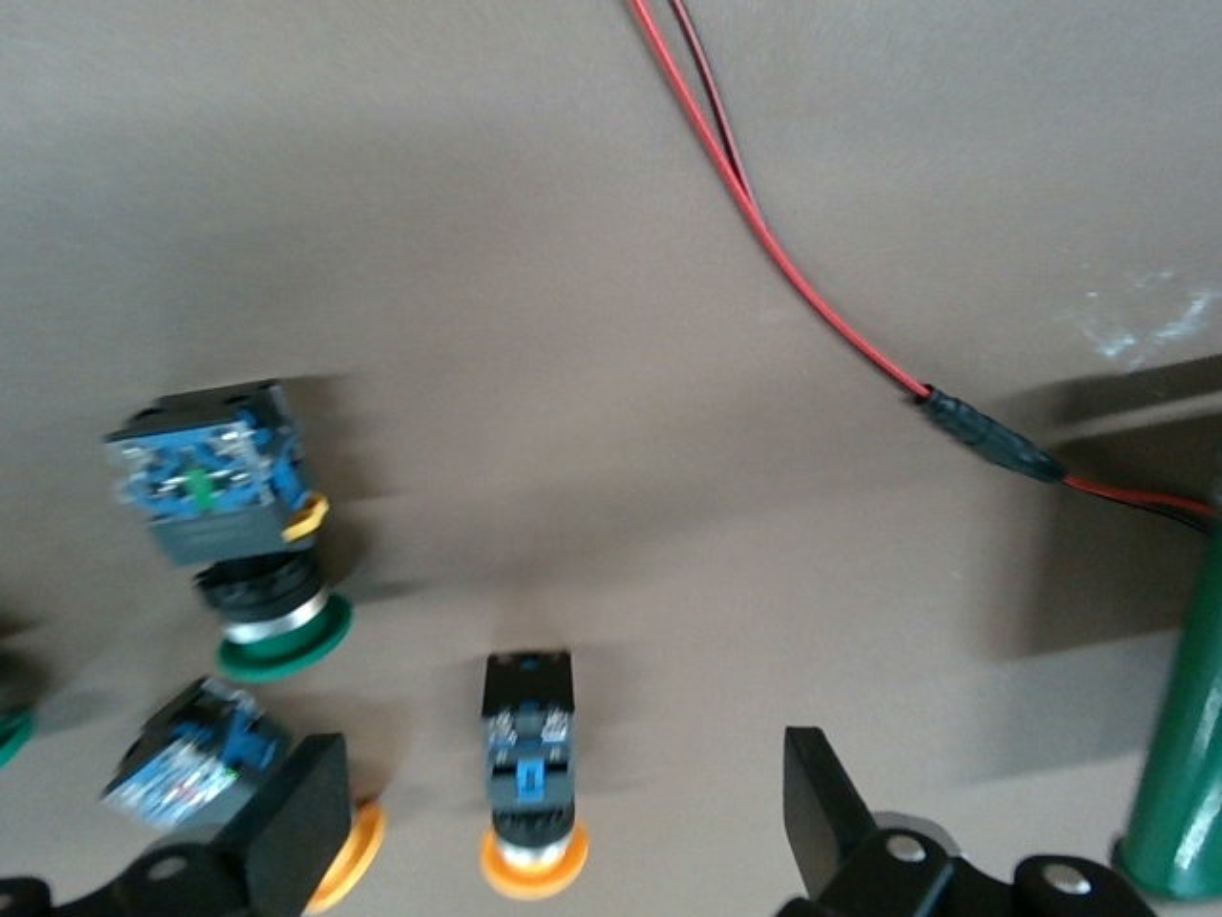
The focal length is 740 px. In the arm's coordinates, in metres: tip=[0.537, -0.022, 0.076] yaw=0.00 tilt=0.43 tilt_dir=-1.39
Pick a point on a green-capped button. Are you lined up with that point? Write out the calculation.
Green-capped button: pixel (228, 516)
Spot straight below the gripper: (560, 537)
Gap right in the image ≈ -0.085 m
Gap up in the image ≈ 0.033 m
Image right, in the arm's axes = (cos(yaw), sin(yaw)) = (cos(0.00), sin(0.00)) = (1.000, 0.000)
Image up, in the arm's axes = (-sin(yaw), cos(yaw)) = (0.000, 1.000)
Move = gap right * image right + gap up * image up = -0.085 * (1.000, 0.000) + 0.033 * (0.000, 1.000) = (-0.085, 0.033) m
Goal = tip + move = (0.537, -0.022) + (-0.085, 0.033) = (0.452, 0.011) m
Length of the move = sqrt((-0.085)^2 + 0.033^2) = 0.091 m
Lined up (within 0.02 m)? 0.091 >= 0.02, so no
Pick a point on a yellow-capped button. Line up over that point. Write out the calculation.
Yellow-capped button: pixel (529, 774)
Spot straight below the gripper: (560, 537)
Gap right in the image ≈ -0.015 m
Gap up in the image ≈ -0.068 m
Image right, in the arm's axes = (cos(yaw), sin(yaw)) = (cos(0.00), sin(0.00)) = (1.000, 0.000)
Image up, in the arm's axes = (-sin(yaw), cos(yaw)) = (0.000, 1.000)
Move = gap right * image right + gap up * image up = -0.015 * (1.000, 0.000) + (-0.068) * (0.000, 1.000) = (-0.015, -0.068) m
Goal = tip + move = (0.537, -0.022) + (-0.015, -0.068) = (0.522, -0.090) m
Length of the move = sqrt((-0.015)^2 + (-0.068)^2) = 0.070 m
Lined up already (within 0.02 m)? 0.070 >= 0.02, so no
